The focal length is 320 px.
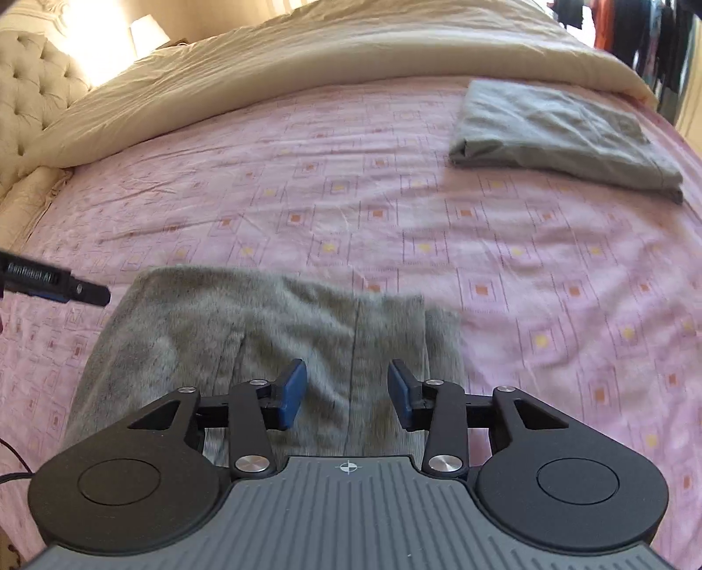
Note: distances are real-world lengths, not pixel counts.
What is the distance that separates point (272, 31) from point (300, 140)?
2.538ft

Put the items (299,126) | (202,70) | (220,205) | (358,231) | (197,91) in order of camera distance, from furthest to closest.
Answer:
(202,70), (197,91), (299,126), (220,205), (358,231)

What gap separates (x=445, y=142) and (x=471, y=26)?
0.530 metres

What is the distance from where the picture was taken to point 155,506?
0.132ft

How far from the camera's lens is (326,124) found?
1.407 ft

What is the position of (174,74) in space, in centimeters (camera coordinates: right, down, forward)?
(-53.9, -68.2, 74.4)

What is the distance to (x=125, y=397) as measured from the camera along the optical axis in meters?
0.164

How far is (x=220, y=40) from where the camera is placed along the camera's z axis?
0.854 metres

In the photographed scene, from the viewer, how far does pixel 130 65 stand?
0.870 m

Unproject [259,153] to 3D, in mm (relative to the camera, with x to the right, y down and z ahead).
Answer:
(-119, -191, 407)

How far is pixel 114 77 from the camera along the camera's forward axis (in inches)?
31.70

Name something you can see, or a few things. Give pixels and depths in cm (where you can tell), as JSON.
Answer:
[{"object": "cream duvet", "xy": [307, 57], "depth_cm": 50.4}, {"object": "pink patterned bedsheet", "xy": [395, 211], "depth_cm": 29.3}, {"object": "grey pants", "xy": [271, 341]}]

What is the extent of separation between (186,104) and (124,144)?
0.213m

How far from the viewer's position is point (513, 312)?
0.699ft

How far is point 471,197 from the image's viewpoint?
0.286 metres

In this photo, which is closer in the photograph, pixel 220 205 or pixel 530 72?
pixel 220 205

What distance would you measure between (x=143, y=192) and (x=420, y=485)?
1.811ft

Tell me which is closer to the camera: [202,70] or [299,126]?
[299,126]
